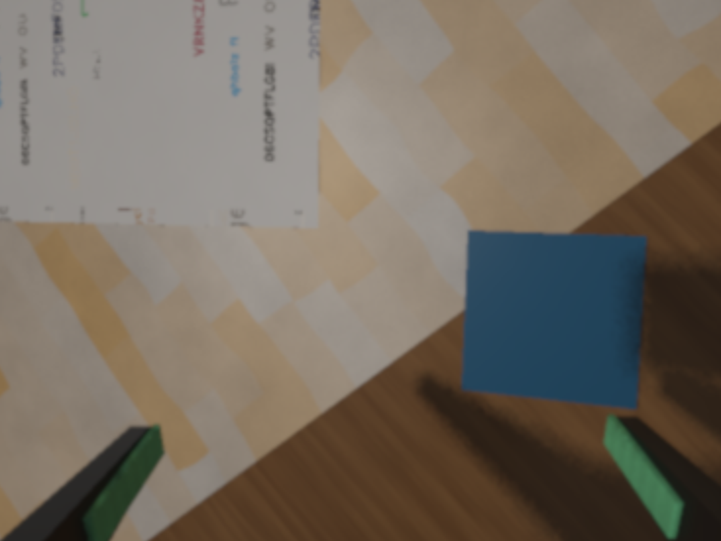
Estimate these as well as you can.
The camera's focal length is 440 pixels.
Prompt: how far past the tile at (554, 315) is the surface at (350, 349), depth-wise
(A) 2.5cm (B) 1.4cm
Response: (A)

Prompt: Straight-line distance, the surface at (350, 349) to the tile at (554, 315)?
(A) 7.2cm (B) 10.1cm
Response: (A)

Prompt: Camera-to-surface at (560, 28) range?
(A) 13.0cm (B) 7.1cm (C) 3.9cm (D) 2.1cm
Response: (A)

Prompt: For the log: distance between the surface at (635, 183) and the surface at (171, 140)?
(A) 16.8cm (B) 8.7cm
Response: (A)

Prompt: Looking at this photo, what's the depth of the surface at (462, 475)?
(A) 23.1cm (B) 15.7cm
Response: (B)

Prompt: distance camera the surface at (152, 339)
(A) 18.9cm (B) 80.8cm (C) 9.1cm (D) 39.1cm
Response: (A)

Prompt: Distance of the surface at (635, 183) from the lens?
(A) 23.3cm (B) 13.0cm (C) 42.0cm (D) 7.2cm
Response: (B)

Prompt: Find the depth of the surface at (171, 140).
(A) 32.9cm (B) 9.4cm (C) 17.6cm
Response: (C)

